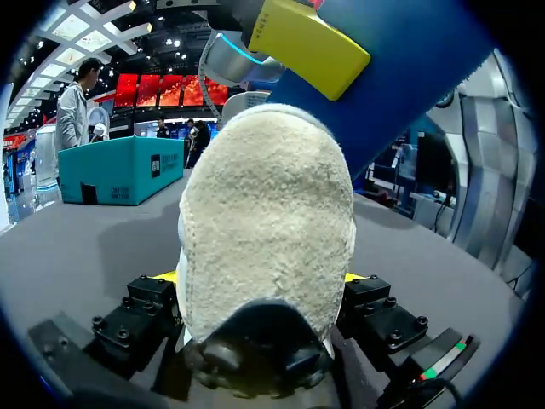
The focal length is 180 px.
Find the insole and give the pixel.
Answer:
(399,59)

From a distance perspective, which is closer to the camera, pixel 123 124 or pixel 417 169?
pixel 417 169

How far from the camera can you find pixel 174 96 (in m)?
4.17

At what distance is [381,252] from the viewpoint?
200mm

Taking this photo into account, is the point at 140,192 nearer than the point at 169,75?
Yes

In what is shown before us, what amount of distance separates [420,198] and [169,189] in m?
1.34

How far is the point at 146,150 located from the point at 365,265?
1.465ft

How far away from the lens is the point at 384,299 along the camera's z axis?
6.1 centimetres

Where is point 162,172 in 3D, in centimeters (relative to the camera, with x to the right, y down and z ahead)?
(-28.1, -8.4, 42.0)

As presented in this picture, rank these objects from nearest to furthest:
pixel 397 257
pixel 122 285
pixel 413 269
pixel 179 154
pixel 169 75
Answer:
pixel 122 285
pixel 413 269
pixel 397 257
pixel 179 154
pixel 169 75

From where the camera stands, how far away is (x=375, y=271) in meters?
0.16

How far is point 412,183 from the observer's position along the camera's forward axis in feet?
5.83

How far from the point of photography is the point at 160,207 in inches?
12.15

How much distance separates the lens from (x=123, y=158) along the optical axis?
26.3 centimetres

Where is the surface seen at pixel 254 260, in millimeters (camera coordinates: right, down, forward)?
(-4, 16, 49)

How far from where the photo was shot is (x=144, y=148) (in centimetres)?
30.7

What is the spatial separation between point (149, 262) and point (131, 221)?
13.4 centimetres

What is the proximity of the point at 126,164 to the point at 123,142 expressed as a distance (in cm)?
4.6
